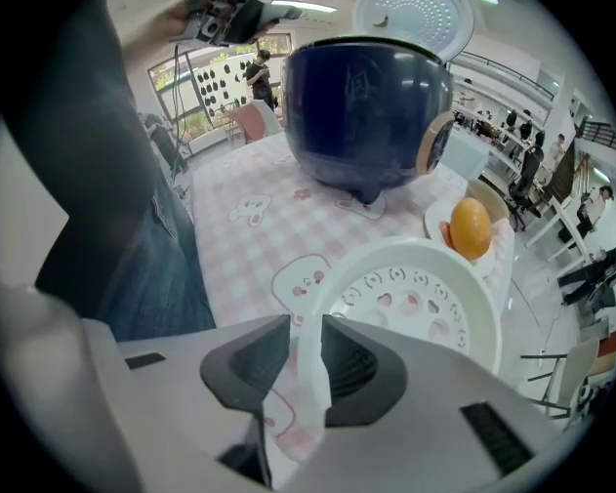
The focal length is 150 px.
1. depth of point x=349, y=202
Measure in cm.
Roughly 24.9 cm.
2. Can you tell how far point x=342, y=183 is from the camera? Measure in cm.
Roughly 21.4 cm.
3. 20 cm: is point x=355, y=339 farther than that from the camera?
No.
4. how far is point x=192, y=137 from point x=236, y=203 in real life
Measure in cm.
Roughly 453.8 cm.
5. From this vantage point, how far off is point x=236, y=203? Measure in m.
Roughly 0.280 m.
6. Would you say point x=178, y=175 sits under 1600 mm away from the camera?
No.
